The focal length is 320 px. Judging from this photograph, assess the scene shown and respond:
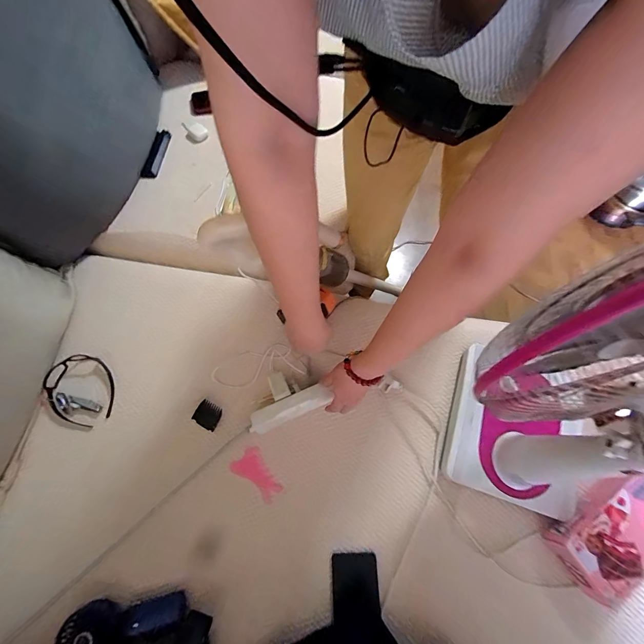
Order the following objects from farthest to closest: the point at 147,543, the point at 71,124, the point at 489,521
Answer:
the point at 71,124, the point at 489,521, the point at 147,543

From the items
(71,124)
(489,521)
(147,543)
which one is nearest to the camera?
(147,543)

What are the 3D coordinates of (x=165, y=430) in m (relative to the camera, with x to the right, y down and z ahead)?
(-0.292, 0.202, 0.600)

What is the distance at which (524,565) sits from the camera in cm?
56.8

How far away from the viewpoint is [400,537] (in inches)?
22.49

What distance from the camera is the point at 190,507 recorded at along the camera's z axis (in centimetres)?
57.8

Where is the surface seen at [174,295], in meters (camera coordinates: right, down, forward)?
(-0.349, -0.064, 0.761)

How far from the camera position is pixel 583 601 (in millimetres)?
569

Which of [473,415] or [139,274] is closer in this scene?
[473,415]

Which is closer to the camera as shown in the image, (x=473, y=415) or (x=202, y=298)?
(x=473, y=415)

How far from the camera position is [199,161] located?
872mm

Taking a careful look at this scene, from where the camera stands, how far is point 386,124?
0.531 meters

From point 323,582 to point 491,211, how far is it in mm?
621

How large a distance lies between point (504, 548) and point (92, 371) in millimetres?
858

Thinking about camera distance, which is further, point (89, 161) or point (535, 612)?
point (89, 161)

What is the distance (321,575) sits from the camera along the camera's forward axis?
554mm

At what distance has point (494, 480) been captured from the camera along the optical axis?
22.59 inches

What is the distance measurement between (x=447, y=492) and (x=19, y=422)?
830 mm

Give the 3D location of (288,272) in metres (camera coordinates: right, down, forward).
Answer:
(-0.036, -0.054, 0.348)

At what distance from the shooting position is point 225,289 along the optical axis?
75.7cm

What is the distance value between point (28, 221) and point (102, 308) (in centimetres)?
21.5

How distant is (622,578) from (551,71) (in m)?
0.725

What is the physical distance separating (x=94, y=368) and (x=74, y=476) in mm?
202
